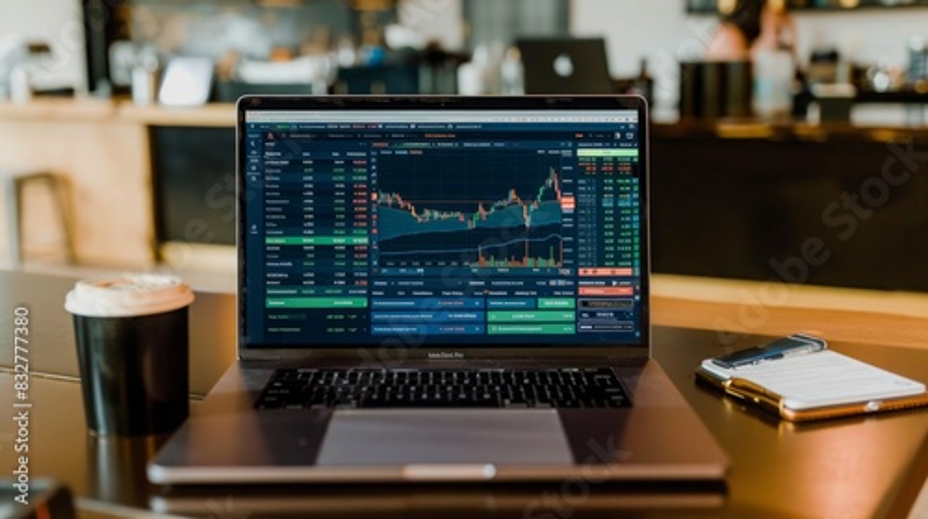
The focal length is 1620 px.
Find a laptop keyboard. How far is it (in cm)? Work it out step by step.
Pixel: (442, 390)
Endpoints: (264, 390), (624, 390)
Span in the image = 624 - 264 = 360 px
True span ≈ 27.5 cm
Depth = focal length × true span / span in the image = 1620 × 27.5 / 360 = 123.8 cm
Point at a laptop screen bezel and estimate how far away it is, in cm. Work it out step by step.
Pixel: (448, 351)
Endpoints: (236, 225), (648, 232)
Span in the image = √((648 - 236)² + (232 - 225)²) = 412 px
True span ≈ 33.7 cm
Depth = focal length × true span / span in the image = 1620 × 33.7 / 412 = 132.5 cm
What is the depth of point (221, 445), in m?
1.12
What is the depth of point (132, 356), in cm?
115.6
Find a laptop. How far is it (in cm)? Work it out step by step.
Pixel: (438, 297)
Endpoints: (238, 308), (644, 291)
Span in the image = √((644 - 238)² + (308 - 291)²) = 406 px
True span ≈ 33.3 cm
Depth = focal length × true span / span in the image = 1620 × 33.3 / 406 = 132.9 cm
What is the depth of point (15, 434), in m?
1.18
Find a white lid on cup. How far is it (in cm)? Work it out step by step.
Pixel: (128, 295)
Endpoints: (65, 299), (192, 291)
Span in the image = √((192 - 65)² + (299 - 291)²) = 127 px
True span ≈ 9.1 cm
Depth = focal length × true span / span in the image = 1620 × 9.1 / 127 = 116.1 cm
